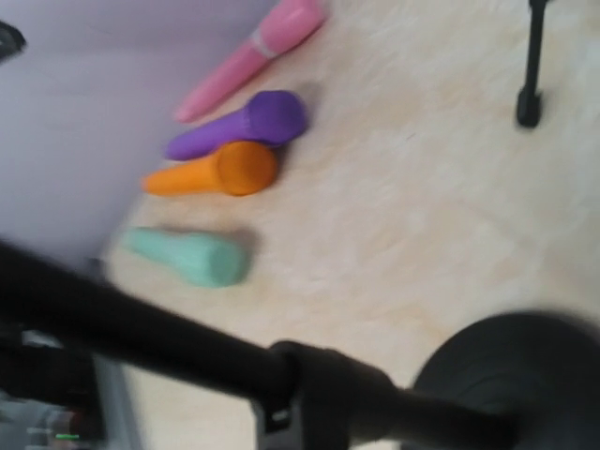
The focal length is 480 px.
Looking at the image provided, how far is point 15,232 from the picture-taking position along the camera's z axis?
2.028 feet

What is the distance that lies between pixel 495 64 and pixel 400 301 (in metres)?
0.161

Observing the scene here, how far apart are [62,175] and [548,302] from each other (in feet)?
1.949

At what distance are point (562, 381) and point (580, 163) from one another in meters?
0.109

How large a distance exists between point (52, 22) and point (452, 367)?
0.556 meters

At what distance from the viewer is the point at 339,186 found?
34.4cm

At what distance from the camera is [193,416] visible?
0.351 metres

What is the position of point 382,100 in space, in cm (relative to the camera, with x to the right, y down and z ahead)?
(6.5, -9.3, 34.7)

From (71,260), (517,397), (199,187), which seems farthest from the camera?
(71,260)

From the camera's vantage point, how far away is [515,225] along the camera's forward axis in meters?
0.232

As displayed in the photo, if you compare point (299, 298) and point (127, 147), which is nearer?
point (299, 298)

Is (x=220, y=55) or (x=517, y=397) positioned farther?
(x=220, y=55)

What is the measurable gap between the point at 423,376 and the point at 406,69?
22.5cm

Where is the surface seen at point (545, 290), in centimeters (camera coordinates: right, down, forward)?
(11.7, 3.0, 20.8)

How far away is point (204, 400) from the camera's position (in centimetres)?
35.0

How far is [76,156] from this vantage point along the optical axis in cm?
59.5

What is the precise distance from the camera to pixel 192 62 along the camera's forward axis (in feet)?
1.949

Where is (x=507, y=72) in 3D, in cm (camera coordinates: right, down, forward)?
(13.0, -9.4, 27.2)

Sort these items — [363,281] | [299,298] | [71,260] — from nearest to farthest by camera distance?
1. [363,281]
2. [299,298]
3. [71,260]

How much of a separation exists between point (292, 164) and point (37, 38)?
1.192 feet

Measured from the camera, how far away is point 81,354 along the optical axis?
19.45 inches

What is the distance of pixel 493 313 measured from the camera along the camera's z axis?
22.2cm

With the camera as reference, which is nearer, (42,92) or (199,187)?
(199,187)
